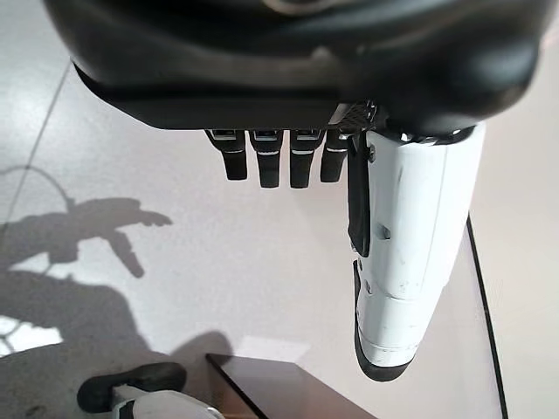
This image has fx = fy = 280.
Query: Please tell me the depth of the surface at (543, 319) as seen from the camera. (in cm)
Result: 126.7 cm
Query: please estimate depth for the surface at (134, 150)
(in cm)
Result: 65.6 cm
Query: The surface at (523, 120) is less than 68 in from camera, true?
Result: Yes
